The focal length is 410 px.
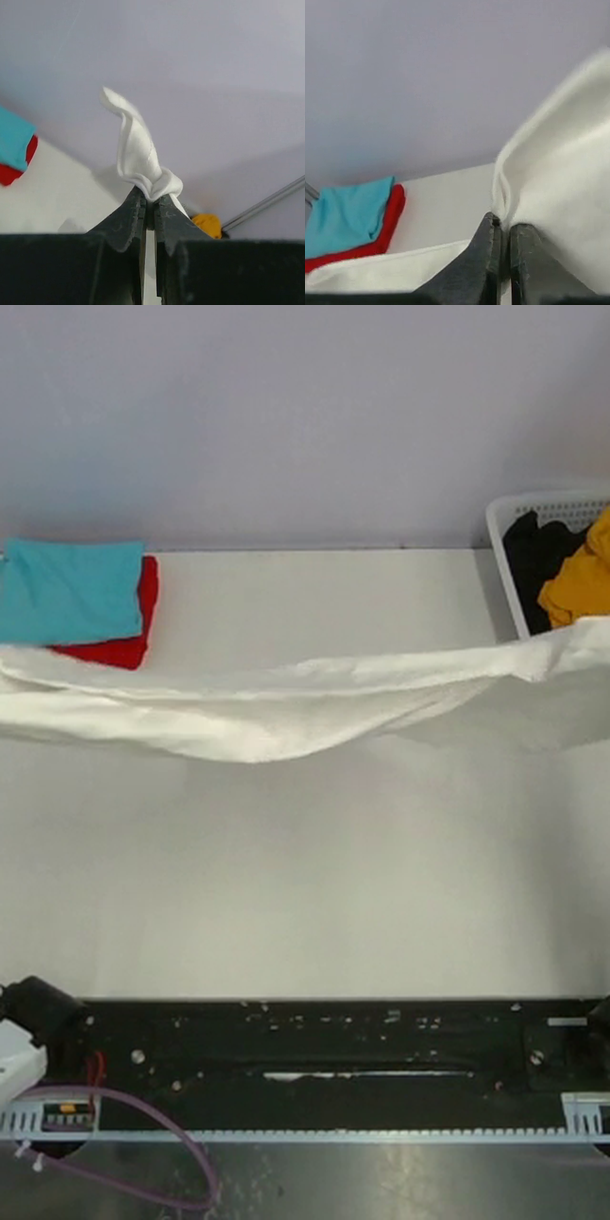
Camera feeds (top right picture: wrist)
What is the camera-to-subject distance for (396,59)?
2.598 feet

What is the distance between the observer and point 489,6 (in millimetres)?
680

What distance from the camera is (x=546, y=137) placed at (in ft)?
0.455

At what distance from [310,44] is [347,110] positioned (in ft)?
0.531

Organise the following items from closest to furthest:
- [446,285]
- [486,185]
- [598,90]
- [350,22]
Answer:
[446,285] → [598,90] → [350,22] → [486,185]

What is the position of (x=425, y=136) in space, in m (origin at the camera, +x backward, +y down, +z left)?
(-0.939, -0.035, 0.069)

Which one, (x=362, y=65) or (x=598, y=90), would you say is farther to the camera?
(x=362, y=65)

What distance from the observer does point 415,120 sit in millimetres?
905

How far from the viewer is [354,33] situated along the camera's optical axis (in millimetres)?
765

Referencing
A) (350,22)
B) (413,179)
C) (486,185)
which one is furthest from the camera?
(413,179)

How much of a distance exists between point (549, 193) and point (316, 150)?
97.8cm

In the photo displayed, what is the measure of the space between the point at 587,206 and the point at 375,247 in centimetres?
77.2

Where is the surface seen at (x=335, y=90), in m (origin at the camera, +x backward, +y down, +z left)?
(-0.877, -0.126, 0.244)

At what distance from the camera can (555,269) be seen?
3.45 inches

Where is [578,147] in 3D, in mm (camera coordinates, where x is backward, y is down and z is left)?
(-138, -2, -42)

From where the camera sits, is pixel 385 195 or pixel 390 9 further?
pixel 385 195

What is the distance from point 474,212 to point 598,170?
0.690 metres

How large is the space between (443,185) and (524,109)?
0.803 ft

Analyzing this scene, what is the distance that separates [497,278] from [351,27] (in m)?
0.740

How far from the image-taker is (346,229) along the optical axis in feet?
2.908

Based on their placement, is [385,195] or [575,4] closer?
[575,4]

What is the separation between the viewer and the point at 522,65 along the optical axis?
75.4 centimetres

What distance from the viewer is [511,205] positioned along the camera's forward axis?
0.440 ft
